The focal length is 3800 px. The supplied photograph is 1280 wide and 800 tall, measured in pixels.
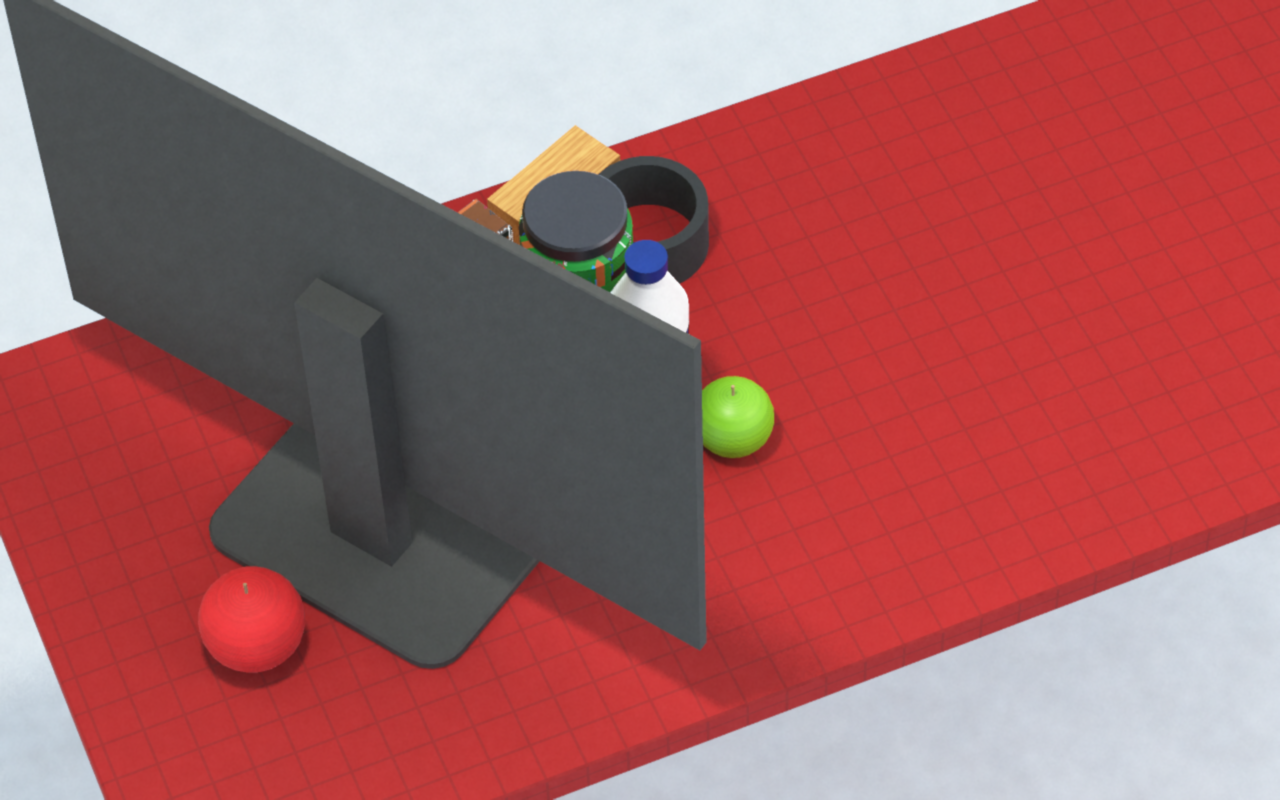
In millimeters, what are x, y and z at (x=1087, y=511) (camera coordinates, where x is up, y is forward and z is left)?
(-81, 2752, -324)

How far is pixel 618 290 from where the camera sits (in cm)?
269.7

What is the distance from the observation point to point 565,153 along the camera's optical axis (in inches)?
114.32

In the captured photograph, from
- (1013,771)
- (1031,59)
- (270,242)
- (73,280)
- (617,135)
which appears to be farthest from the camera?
(617,135)

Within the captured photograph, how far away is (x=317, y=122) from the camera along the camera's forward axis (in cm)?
395.9

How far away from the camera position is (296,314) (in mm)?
2538

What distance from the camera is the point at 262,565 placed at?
8.954 feet

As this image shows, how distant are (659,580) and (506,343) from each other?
0.702 feet

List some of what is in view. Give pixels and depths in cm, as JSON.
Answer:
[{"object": "monitor", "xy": [374, 354], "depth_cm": 253.8}]

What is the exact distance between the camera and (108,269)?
8.923 feet

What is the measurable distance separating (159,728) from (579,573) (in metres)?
0.32

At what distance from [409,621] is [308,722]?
103 mm

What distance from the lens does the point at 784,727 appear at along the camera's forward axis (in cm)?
351.0

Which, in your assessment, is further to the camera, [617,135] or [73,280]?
[617,135]

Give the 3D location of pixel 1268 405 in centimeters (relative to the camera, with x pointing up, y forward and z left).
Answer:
(-0.4, 280.4, -46.3)

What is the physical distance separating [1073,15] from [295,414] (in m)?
0.75

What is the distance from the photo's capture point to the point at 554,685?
2675mm

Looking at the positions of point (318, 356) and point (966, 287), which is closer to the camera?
point (318, 356)
